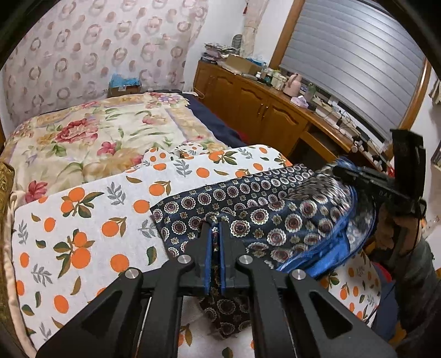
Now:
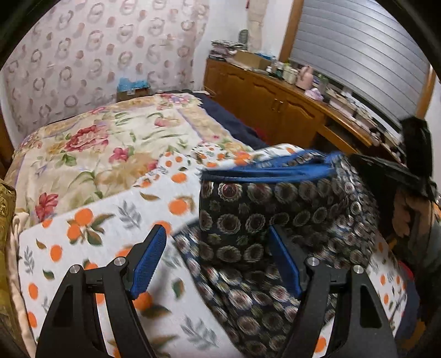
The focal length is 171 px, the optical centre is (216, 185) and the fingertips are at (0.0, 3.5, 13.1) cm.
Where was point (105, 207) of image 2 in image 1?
[95, 187]
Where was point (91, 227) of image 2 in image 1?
[82, 202]
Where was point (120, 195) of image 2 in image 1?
[109, 177]
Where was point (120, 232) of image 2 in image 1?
[107, 208]
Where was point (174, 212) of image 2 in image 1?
[153, 193]
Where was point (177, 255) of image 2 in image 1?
[152, 227]
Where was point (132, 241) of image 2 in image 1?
[117, 215]
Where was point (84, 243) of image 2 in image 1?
[75, 215]
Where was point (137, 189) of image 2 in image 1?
[123, 174]
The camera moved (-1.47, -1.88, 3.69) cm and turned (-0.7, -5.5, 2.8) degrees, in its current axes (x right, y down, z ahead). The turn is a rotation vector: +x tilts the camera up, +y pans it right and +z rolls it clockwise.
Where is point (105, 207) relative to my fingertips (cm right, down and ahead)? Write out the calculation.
In image 1: (95, 187)
Lens distortion: too large to triangulate
Depth by eye ≈ 17.1 cm
Right of the camera ≈ -13.2 cm
Down from the camera ≈ 2.6 cm
Offset = (right, down, depth) - fingertips = (-13.2, 2.6, 17.1) - (0.0, 3.5, 13.1) = (-13.2, -0.9, 4.0) cm
If I closed now, would that point be between the fingertips? no
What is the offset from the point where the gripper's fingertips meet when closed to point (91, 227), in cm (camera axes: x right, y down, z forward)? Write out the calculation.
In image 1: (82, 202)
Lens distortion: too large to triangulate
Depth by eye ≈ 15.1 cm
Right of the camera ≈ -14.2 cm
Down from the camera ≈ 4.8 cm
Offset = (right, down, depth) - fingertips = (-14.2, 4.8, 15.1) - (0.0, 3.5, 13.1) = (-14.2, 1.3, 2.0) cm
If I closed now, would that point be between the fingertips? no
